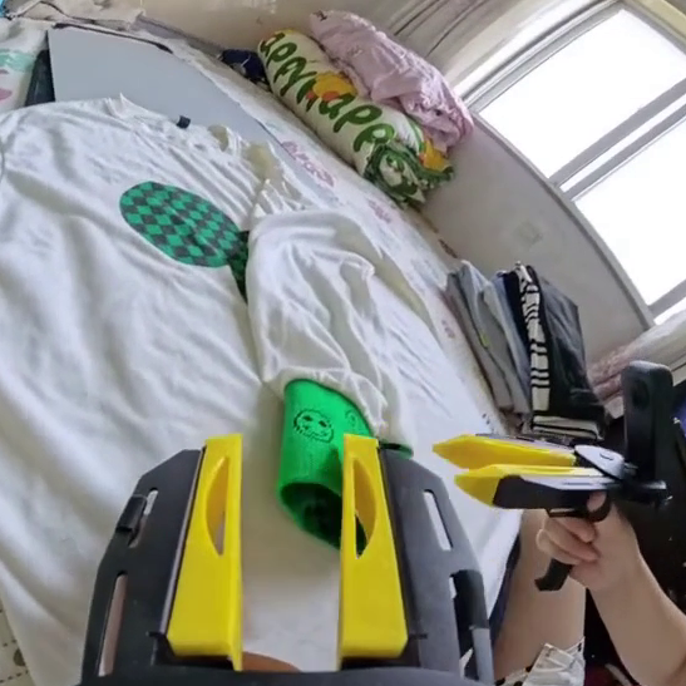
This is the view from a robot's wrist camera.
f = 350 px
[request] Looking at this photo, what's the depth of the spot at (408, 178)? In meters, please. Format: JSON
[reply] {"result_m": 1.726}
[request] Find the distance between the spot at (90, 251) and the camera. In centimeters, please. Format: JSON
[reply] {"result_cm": 24.0}
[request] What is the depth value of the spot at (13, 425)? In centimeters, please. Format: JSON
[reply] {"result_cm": 13.4}
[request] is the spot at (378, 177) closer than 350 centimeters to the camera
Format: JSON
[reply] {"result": true}
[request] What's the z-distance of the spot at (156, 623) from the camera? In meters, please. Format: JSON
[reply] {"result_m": 0.046}
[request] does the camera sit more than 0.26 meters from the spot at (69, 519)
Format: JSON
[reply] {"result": false}
